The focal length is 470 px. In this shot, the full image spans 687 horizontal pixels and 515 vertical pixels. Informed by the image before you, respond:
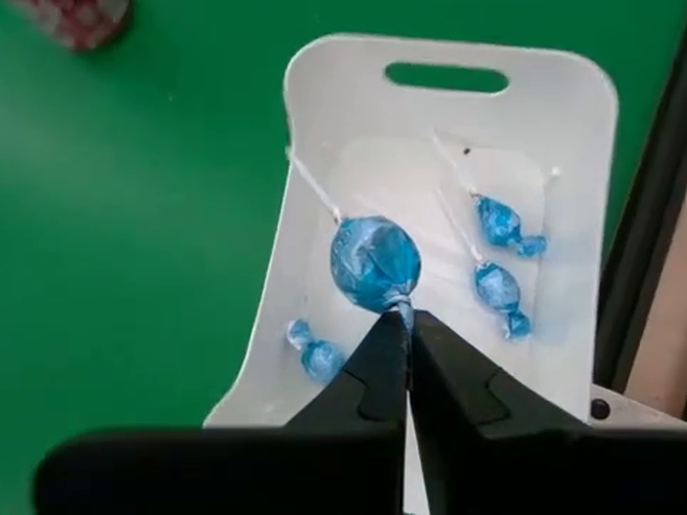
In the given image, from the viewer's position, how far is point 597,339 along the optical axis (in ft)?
0.732

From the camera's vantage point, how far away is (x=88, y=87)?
32.3 cm

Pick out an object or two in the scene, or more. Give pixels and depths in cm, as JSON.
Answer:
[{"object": "white stick", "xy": [315, 185], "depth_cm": 25.0}, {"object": "white bin", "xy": [558, 99], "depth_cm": 19.7}]

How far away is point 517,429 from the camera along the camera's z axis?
0.055 metres

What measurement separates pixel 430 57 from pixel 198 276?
17.6 cm

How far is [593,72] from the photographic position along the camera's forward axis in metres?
0.177

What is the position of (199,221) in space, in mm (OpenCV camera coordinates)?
(-87, -22, 286)

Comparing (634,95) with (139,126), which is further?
(139,126)

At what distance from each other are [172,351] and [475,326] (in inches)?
6.74

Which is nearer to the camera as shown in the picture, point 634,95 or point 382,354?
point 382,354

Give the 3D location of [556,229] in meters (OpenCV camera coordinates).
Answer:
(0.107, -0.014, 0.228)

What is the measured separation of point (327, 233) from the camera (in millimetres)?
262

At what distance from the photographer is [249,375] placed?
20.8 cm

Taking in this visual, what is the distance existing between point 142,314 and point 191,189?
81mm

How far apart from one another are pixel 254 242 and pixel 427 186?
106 mm

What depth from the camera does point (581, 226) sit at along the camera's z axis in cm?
18.6

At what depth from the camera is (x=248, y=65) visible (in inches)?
11.98

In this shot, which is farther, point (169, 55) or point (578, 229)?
point (169, 55)
